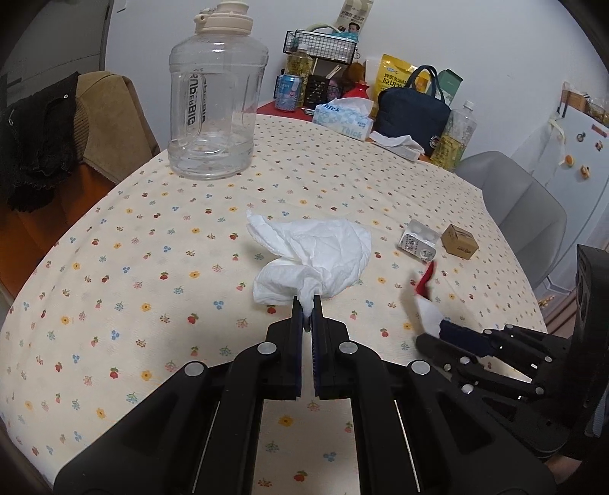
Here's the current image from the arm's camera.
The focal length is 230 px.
Operator: Report the depth value at the tissue @ (315, 256).
Robot: The depth is 135 millimetres.
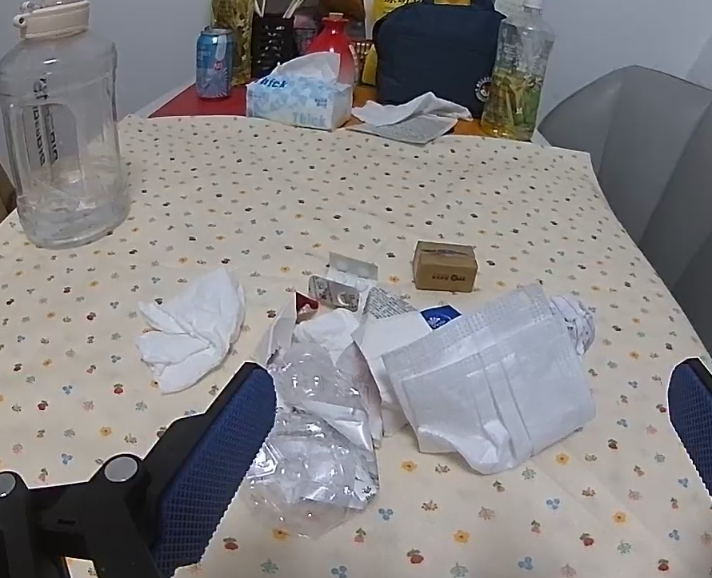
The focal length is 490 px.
Operator: Report the depth value at point (334, 172).
Robot: The depth is 555 millimetres.
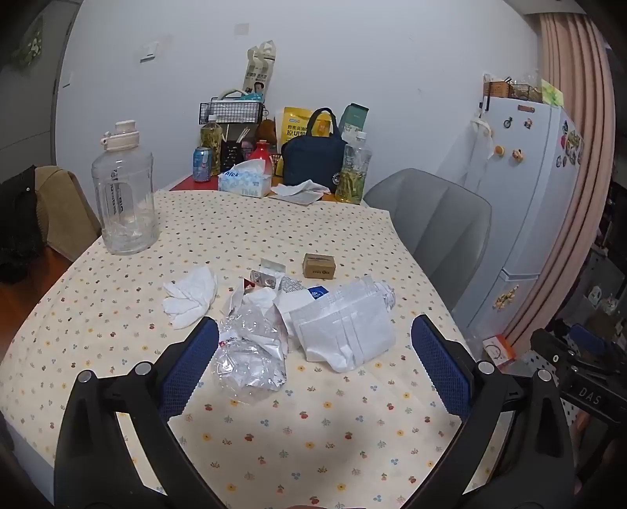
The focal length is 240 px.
Operator: Report the depth value at the small brown box @ (319, 265).
Robot: The depth is 367 millimetres.
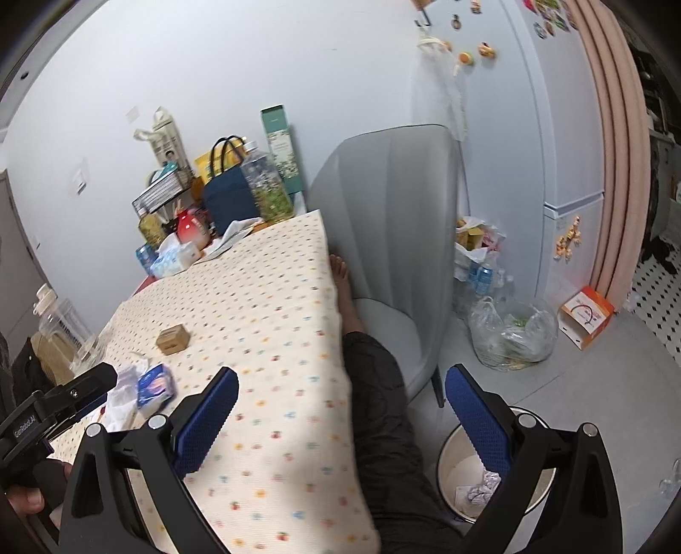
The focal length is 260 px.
Operator: Report the depth value at the bin @ (450, 451).
Robot: The depth is 423 millimetres.
